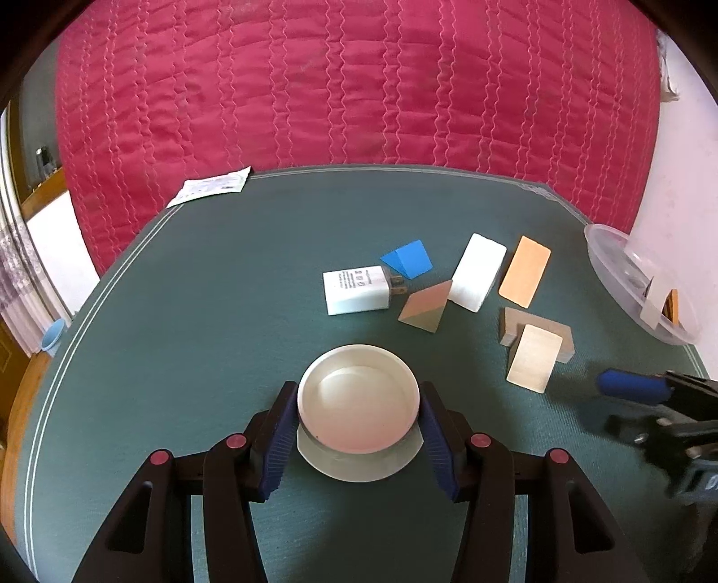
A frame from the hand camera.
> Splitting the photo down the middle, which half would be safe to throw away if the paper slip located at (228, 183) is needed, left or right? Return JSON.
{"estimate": "right"}
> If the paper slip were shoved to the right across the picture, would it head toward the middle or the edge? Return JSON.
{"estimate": "the middle"}
